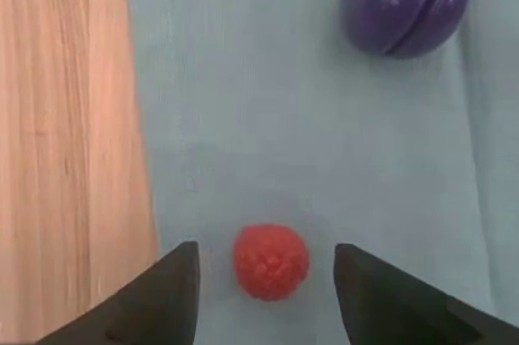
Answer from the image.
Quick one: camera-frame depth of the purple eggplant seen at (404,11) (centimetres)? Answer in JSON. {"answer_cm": 10.7}
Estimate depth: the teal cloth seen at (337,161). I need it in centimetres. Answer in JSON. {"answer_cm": 13.0}
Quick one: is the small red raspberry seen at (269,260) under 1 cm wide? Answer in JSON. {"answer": false}
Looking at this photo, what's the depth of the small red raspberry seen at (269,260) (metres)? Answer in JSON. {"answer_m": 0.107}
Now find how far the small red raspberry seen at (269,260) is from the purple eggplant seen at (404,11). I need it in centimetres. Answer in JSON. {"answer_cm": 7.5}
